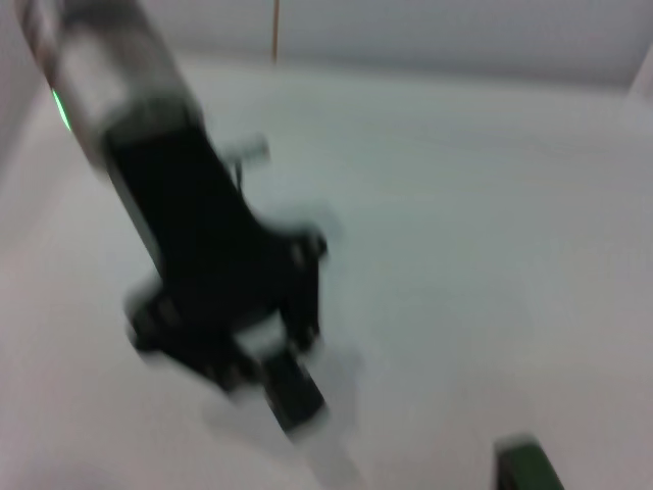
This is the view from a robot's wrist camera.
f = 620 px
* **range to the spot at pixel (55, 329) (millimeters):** 352
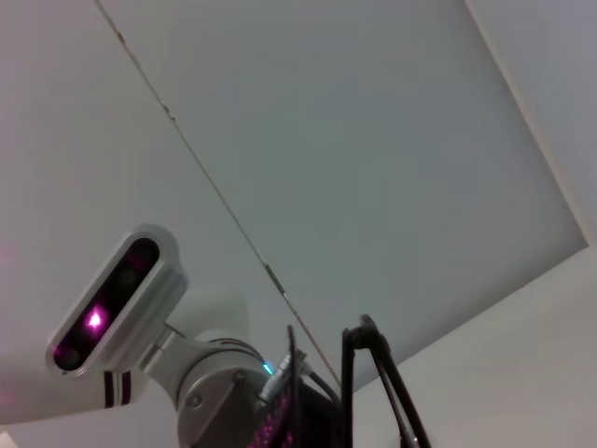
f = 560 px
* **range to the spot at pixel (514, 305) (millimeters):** 733
